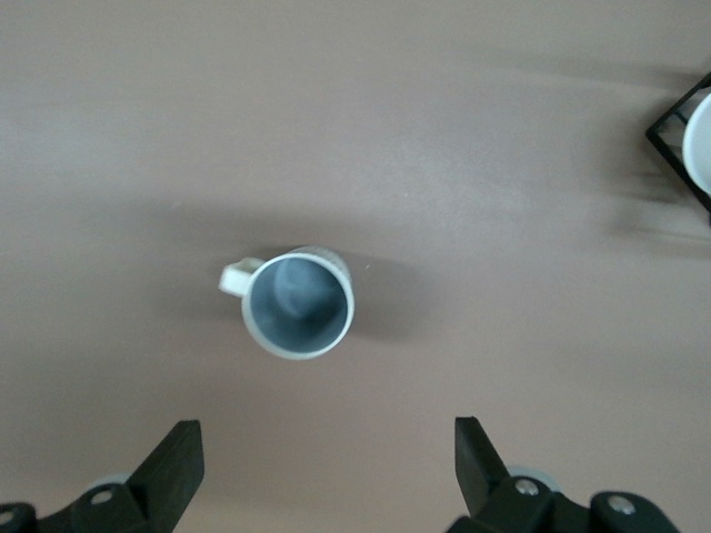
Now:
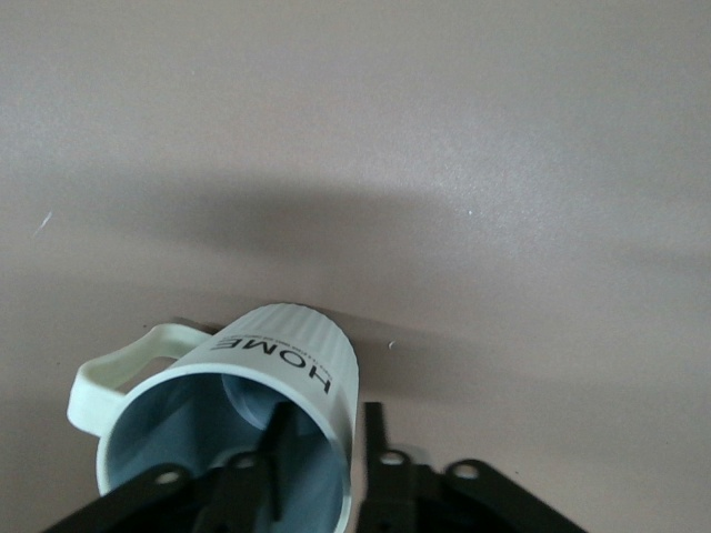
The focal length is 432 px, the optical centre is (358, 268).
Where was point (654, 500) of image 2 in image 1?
[511, 342]
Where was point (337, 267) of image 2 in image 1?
[342, 224]
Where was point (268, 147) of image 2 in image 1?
[305, 163]
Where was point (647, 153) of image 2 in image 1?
[494, 162]
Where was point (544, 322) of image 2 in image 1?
[450, 249]
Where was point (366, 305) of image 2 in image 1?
[358, 244]
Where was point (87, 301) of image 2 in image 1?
[204, 248]
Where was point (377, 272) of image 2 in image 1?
[363, 226]
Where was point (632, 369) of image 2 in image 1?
[495, 272]
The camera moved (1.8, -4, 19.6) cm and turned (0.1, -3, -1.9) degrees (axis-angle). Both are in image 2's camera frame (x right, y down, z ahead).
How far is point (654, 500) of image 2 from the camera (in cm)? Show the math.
In image 1: (511, 342)
Lens distortion: small
With the camera's turn undone = (511, 342) rotated by (-0.1, 3, 1.9) degrees = (534, 350)
Shift in y = 350 - 500 = -150 px
Pixels from centre = 350 - 268 = 82 px
Depth = (focal length * move down - pixels from centre * move ahead) / shift = (432 * (-4) - 82 * 19.6) / (-150) = (-1728 - 1607.2) / (-150) = -3335.2 / (-150) = 22.2 cm
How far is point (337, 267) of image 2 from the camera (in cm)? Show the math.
In image 1: (342, 224)
Lens distortion: small
With the camera's turn undone = (342, 224) rotated by (-0.1, 3, 1.9) degrees = (366, 225)
Shift in y = 225 - 267 = -42 px
Pixels from centre = 225 - 268 = -43 px
Depth = (focal length * move down - pixels from centre * move ahead) / shift = (432 * (-4) - (-43) * 19.6) / (-42) = (-1728 - (-842.8)) / (-42) = -885.2 / (-42) = 21.1 cm
